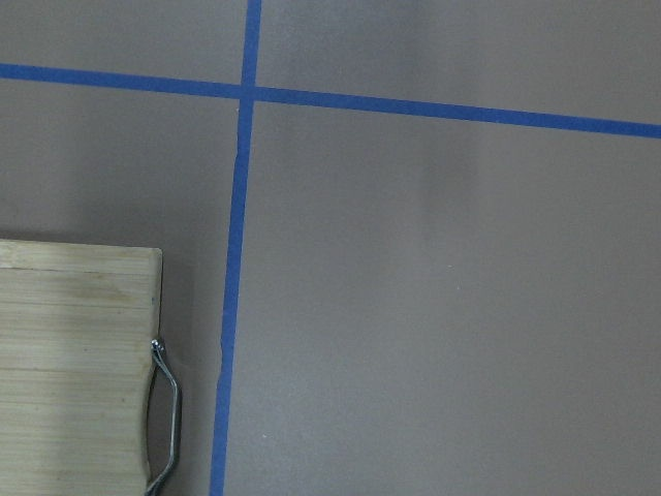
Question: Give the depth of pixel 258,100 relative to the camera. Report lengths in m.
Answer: Looks like 0.343 m.

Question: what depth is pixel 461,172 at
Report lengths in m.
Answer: Depth: 0.353 m.

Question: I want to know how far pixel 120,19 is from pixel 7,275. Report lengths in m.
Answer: Estimated: 0.193 m.

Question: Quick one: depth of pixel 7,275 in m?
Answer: 0.317 m from the camera.

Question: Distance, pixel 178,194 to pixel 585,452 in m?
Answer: Just about 0.359 m.

